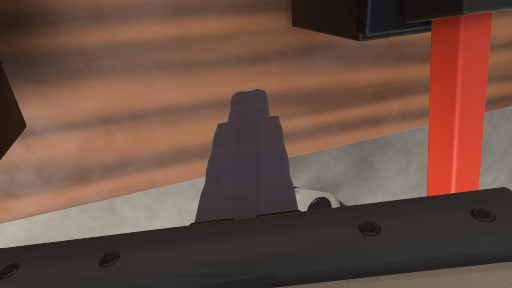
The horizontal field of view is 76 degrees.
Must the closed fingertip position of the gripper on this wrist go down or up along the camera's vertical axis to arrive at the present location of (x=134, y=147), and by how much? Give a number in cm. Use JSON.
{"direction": "down", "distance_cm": 2.5}

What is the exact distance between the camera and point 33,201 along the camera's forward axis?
24.4cm

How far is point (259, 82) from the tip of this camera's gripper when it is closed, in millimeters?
63

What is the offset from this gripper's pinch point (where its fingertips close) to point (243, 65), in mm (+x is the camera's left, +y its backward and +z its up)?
(7, -47, 38)

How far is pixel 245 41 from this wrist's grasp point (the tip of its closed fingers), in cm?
6.8

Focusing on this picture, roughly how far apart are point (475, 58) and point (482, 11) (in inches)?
0.88

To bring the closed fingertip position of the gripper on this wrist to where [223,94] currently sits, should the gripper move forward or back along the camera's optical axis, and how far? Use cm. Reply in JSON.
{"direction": "forward", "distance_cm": 5.1}

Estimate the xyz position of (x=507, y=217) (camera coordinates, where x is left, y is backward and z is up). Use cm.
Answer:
(-5.2, -6.8, -1.5)

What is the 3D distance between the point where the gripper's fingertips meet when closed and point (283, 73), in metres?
0.075

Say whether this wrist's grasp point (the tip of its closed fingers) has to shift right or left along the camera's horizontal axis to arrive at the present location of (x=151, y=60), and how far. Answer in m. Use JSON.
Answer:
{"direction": "left", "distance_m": 0.071}

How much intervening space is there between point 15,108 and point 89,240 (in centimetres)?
14.5

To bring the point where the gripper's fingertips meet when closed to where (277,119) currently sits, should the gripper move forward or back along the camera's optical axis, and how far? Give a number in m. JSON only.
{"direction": "back", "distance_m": 0.051}

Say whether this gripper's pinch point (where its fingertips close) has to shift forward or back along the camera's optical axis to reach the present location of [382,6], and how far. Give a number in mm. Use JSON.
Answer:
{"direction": "back", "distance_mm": 48}

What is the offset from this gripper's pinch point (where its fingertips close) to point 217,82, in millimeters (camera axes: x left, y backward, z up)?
(27, -46, 25)

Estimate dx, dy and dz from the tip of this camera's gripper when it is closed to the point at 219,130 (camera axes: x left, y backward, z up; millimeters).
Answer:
(14, 53, -16)

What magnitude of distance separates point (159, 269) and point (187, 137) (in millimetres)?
199

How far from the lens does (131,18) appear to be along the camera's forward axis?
217 millimetres

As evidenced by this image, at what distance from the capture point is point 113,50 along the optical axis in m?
0.221

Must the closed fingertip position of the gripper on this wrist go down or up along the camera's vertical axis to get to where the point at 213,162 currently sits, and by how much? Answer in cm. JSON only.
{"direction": "down", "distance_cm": 3.0}

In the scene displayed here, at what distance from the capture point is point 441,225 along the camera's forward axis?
6.9cm
